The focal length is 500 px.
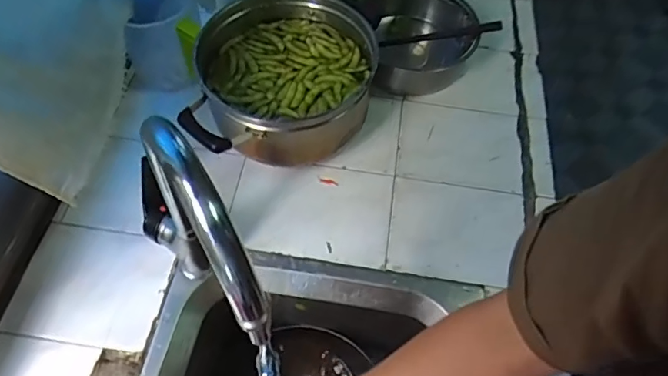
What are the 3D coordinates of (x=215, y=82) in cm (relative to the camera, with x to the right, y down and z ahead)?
(-16.6, -14.8, 69.9)

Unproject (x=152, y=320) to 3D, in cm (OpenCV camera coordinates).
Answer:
(-22.3, 16.3, 62.5)

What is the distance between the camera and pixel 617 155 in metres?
1.673

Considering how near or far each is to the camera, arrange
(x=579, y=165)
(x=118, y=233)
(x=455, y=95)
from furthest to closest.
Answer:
(x=579, y=165) > (x=455, y=95) > (x=118, y=233)

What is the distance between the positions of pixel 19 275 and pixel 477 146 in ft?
2.142

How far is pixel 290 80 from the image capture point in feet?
2.310

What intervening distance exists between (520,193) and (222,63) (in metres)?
0.472

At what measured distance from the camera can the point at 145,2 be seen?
789mm

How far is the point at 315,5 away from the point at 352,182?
0.886ft

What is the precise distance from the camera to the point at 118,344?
2.021ft

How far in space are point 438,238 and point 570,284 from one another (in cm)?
35.1

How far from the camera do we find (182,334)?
617 mm

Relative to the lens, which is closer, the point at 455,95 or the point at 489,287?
the point at 489,287

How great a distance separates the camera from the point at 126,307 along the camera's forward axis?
64.0 cm

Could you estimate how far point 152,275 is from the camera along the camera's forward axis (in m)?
0.653

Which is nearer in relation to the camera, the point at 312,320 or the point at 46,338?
the point at 46,338

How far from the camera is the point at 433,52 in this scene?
0.796 meters

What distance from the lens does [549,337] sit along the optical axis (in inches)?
14.32

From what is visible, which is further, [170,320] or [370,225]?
[370,225]

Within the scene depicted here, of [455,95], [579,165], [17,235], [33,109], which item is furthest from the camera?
[579,165]

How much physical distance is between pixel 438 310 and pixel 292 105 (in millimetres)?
329

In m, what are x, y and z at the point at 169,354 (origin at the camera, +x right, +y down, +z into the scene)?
(-0.195, 0.197, 0.605)

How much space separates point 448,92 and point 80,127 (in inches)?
21.50
